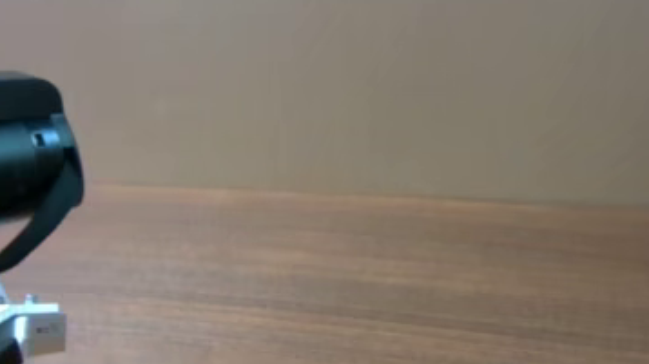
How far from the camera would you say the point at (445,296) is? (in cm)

46.0 centimeters

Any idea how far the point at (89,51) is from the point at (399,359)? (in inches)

20.9 inches

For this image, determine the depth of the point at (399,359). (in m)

0.394 meters

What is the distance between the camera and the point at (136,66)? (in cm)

70.8 centimeters

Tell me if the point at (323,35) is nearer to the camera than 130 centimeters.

yes

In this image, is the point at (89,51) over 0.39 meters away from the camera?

yes

